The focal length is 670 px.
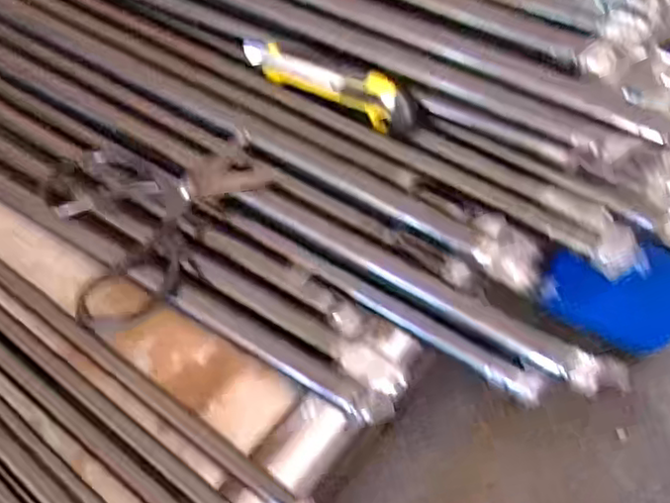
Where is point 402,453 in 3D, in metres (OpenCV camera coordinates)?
(0.119, 0.359, 1.203)

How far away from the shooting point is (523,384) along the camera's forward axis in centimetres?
46.4

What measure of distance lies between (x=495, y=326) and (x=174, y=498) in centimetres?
24.3

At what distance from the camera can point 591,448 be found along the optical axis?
1262 mm

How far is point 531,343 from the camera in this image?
46.6cm

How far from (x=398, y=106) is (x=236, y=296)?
0.642ft

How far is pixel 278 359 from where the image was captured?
18.93 inches

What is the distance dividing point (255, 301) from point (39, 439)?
173 mm

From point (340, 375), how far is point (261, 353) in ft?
0.20

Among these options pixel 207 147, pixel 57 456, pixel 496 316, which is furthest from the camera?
pixel 207 147

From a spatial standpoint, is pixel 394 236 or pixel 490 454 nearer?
pixel 394 236

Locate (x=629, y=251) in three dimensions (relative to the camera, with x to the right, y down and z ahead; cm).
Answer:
(21.4, 0.0, 50.0)

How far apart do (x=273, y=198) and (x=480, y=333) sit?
0.608 feet

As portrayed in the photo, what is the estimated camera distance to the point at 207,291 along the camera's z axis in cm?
49.6

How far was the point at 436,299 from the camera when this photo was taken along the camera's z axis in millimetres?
489

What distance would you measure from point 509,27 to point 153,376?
380mm

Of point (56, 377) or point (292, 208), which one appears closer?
point (56, 377)

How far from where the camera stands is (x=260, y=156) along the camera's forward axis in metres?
0.53

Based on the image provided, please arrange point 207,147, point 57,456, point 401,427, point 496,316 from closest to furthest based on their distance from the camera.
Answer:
point 57,456
point 496,316
point 207,147
point 401,427

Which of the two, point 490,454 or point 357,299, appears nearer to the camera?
point 357,299

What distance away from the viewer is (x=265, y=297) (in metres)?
0.50

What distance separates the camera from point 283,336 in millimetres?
488

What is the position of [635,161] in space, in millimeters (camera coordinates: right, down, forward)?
(222, -66, 509)
